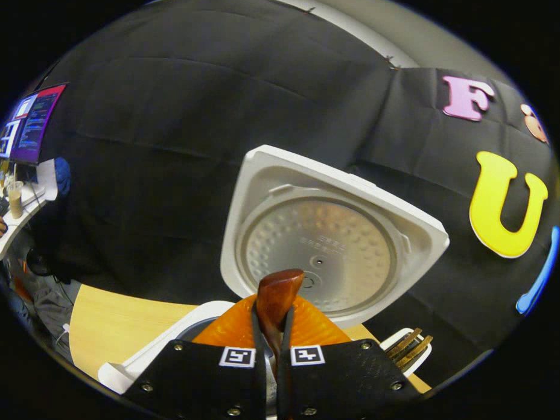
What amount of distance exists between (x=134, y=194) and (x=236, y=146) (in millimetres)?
423

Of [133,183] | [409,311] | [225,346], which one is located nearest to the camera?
[225,346]

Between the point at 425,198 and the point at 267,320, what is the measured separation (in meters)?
0.60

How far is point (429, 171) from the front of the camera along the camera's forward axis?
18.27 inches

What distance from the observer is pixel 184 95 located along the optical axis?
0.51 metres

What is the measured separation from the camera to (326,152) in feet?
2.25

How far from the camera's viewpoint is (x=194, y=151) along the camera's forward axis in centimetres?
60.0

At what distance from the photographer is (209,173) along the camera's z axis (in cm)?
64.6

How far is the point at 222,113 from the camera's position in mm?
579

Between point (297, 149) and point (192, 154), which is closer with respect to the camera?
point (192, 154)

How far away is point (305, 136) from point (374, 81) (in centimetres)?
42.7

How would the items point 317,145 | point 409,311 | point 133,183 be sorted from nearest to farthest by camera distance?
point 409,311
point 133,183
point 317,145

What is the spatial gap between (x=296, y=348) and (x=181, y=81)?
0.80 meters

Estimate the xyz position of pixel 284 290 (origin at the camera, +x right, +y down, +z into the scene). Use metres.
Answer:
(0.003, 0.052, 0.101)

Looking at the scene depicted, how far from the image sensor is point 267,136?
664 millimetres

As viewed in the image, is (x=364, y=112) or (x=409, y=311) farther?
(x=364, y=112)

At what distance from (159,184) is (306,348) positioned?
2.287 feet

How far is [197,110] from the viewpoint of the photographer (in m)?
0.55

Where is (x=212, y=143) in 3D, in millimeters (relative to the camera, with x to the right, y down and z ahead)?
(-231, -266, 611)

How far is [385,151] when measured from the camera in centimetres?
55.3

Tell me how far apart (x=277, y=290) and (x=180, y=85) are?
754mm

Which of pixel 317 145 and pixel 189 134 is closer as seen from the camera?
pixel 189 134

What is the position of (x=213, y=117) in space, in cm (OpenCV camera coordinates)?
(-22.5, -36.8, 57.6)
